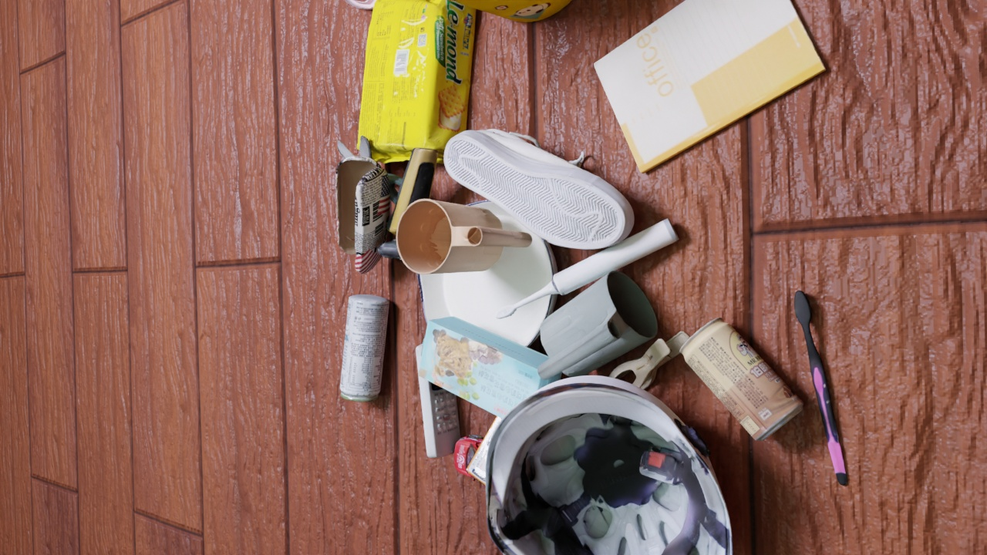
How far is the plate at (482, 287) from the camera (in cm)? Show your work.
Edges: (504, 210), (425, 320)
True span parallel to the image plane ≈ 17.0 cm
Span in pixels = sqrt((504 - 425)^2 + (320 - 210)^2) = 135 px
Focal length ≈ 710 px
Distance = focal length * true span / span in pixels = 710 * 17.0 / 135 = 89.4 cm
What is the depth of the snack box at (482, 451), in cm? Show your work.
Edges: (541, 379), (475, 477)
True span parallel to the image plane ≈ 14.1 cm
Span in pixels = sqrt((541 - 475)^2 + (477 - 379)^2) = 118 px
Distance = focal length * true span / span in pixels = 710 * 14.1 / 118 = 84.8 cm
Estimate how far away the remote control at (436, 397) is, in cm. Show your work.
Edges: (421, 345), (433, 458)
True span parallel to the image plane ≈ 15.0 cm
Span in pixels = sqrt((433 - 421)^2 + (458 - 345)^2) = 114 px
Distance = focal length * true span / span in pixels = 710 * 15.0 / 114 = 93.4 cm
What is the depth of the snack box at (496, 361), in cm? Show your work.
Edges: (426, 324), (558, 378)
True span parallel to the image plane ≈ 16.7 cm
Span in pixels = sqrt((558 - 426)^2 + (378 - 324)^2) = 143 px
Distance = focal length * true span / span in pixels = 710 * 16.7 / 143 = 82.9 cm
